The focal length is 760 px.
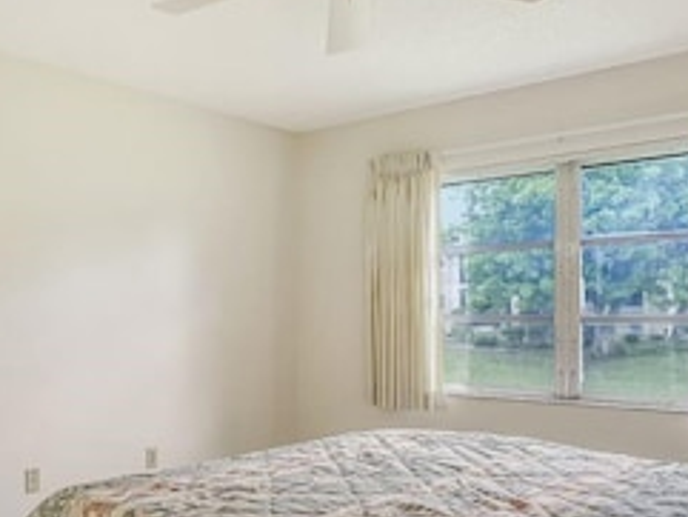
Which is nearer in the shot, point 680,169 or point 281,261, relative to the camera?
point 680,169

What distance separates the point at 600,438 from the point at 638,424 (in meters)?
0.18

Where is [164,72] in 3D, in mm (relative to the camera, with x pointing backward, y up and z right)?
(-3749, 892, -897)

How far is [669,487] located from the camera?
205 centimetres

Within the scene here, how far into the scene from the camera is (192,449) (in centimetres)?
416

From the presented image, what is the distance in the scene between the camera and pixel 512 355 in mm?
4278

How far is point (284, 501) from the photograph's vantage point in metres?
1.78

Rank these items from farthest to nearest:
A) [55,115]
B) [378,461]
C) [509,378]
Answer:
1. [509,378]
2. [55,115]
3. [378,461]

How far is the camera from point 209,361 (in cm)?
433

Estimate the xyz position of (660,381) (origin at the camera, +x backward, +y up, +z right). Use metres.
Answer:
(-3.85, -0.60, 1.46)

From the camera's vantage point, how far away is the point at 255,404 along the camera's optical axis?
460cm

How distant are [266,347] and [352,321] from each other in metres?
0.55

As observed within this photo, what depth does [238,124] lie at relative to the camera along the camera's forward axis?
4635 millimetres

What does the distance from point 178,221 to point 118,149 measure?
0.53 metres

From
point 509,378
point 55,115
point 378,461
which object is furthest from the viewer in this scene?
point 509,378

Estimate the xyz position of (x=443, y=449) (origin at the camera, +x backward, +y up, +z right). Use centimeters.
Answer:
(-251, -63, 31)

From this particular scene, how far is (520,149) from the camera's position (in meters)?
4.23

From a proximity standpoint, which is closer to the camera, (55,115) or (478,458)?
(478,458)

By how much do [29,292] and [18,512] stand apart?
1.02m

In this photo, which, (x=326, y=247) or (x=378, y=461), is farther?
(x=326, y=247)

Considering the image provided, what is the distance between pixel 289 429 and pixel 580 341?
1.83m

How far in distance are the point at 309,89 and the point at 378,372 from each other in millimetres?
1617

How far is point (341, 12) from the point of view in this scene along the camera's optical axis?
93.2 inches
